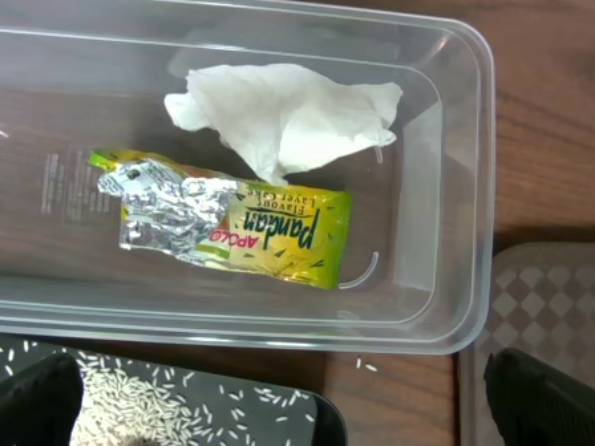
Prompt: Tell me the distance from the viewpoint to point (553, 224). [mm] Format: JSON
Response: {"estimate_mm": 272}

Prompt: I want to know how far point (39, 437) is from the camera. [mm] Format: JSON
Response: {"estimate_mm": 80}

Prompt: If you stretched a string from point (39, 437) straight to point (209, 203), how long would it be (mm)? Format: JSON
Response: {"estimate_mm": 153}

